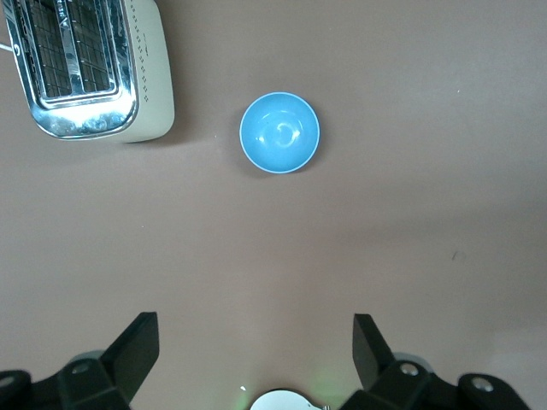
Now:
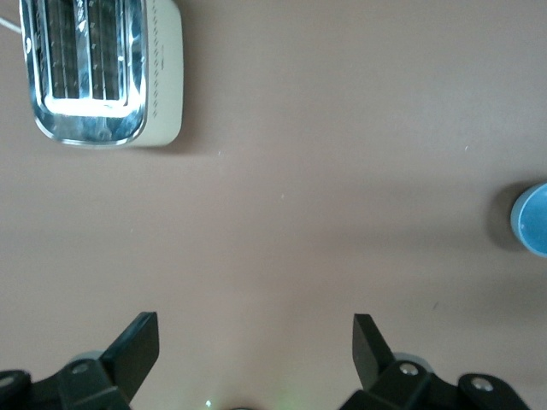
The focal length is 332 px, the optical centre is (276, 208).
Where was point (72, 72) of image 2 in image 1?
[62, 73]
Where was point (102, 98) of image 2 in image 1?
[94, 90]
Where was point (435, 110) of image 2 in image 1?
[421, 59]
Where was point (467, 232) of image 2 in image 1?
[474, 177]
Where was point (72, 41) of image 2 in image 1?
[58, 44]
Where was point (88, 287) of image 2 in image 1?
[109, 288]
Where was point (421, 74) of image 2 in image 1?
[401, 26]
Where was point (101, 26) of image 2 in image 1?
[83, 24]
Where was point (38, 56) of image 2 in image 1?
[28, 60]
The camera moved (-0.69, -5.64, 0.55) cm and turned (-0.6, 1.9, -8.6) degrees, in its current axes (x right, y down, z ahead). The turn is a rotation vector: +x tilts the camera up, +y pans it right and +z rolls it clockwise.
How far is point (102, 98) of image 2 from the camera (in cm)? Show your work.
Match in image 1: (94, 90)
Lens distortion: small
Corrected for the turn = (94, 90) rotated by (0.6, -1.9, 8.6) degrees = (99, 57)
Disparity in y = 57 - 98 = -41 px
Pixels from centre = 57 - 208 = -151 px
Depth = (focal length * move down - pixels from centre * move ahead) / disparity = (332 * (-5.64) - (-151) * 0.55) / (-41) = (-1872.48 - (-83.05)) / (-41) = -1789.43 / (-41) = 43.6 cm
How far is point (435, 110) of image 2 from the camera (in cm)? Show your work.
Match in image 1: (421, 59)
Lens distortion: small
Corrected for the turn = (421, 59) rotated by (0.6, -1.9, 8.6) degrees = (429, 79)
Disparity in y = 79 - 110 = -31 px
Pixels from centre = 79 - 208 = -129 px
Depth = (focal length * move down - pixels from centre * move ahead) / disparity = (332 * (-5.64) - (-129) * 0.55) / (-31) = (-1872.48 - (-70.95)) / (-31) = -1801.53 / (-31) = 58.1 cm
